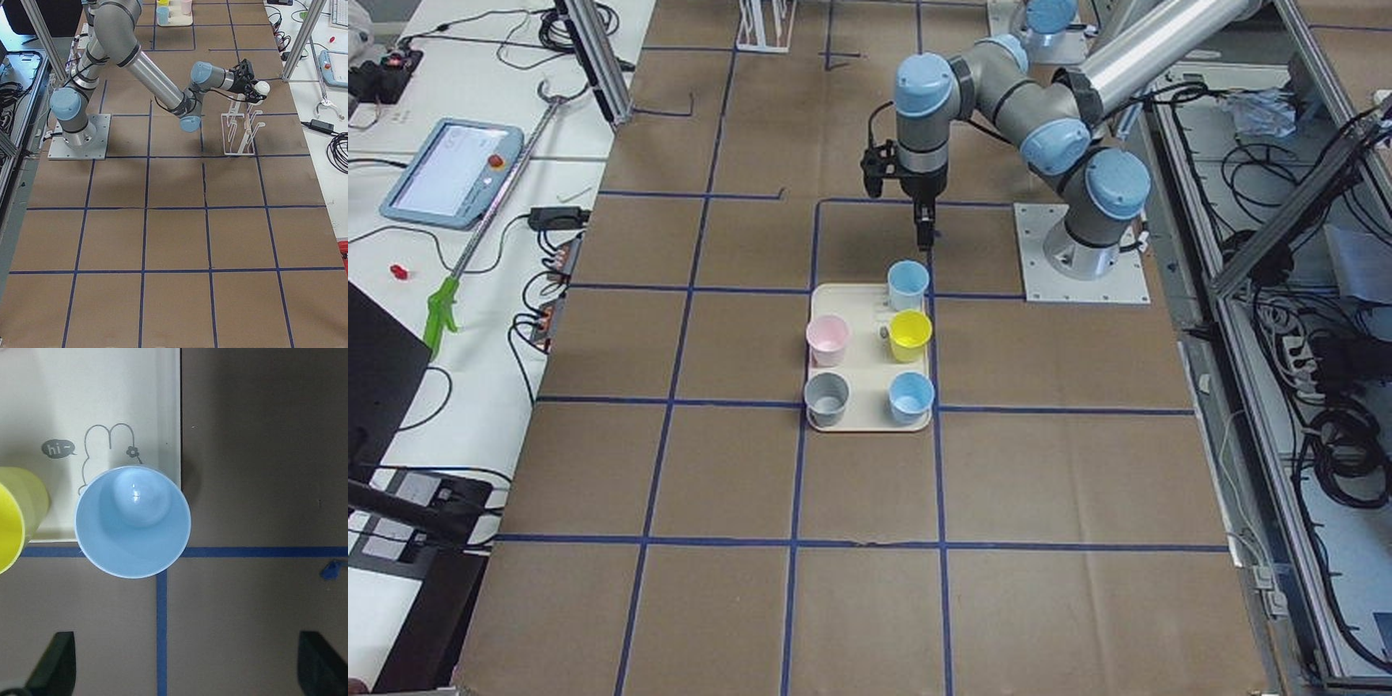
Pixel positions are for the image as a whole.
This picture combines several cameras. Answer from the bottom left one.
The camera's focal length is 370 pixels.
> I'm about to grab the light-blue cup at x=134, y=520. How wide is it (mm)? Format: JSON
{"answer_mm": 77}
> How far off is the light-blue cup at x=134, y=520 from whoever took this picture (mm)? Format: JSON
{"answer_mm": 320}
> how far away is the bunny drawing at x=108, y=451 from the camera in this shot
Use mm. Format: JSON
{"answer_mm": 311}
